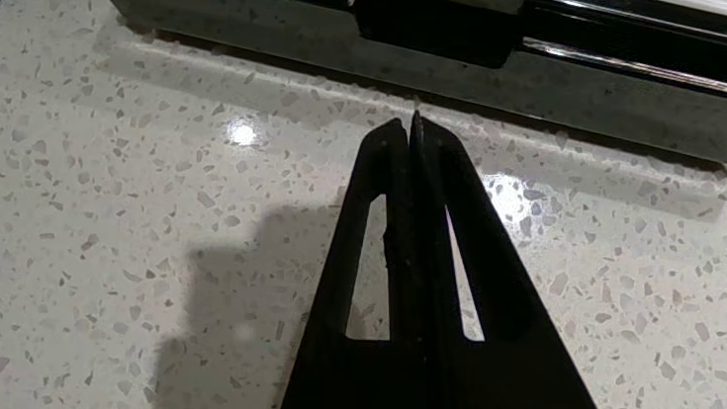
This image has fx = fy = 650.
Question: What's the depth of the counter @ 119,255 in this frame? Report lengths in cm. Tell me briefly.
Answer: Roughly 21.4 centimeters from the viewpoint.

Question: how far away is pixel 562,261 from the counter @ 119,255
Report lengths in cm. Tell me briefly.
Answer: It comes to 14.5 centimeters.

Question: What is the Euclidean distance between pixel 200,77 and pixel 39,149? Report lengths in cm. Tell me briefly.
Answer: Best guess: 6.1 centimeters.

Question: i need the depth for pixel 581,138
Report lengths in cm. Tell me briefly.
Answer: Close to 21.8 centimeters.

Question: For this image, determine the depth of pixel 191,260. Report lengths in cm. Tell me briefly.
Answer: 21.3 centimeters.

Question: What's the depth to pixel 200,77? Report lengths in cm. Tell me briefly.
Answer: It's about 22.8 centimeters away.

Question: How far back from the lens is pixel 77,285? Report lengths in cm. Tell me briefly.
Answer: Maybe 21.2 centimeters.

